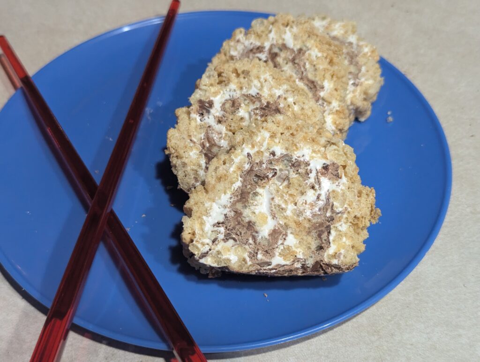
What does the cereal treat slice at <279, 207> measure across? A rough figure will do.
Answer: Maybe 8 centimetres.
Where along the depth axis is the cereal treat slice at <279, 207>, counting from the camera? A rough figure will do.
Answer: It's 25 centimetres away.
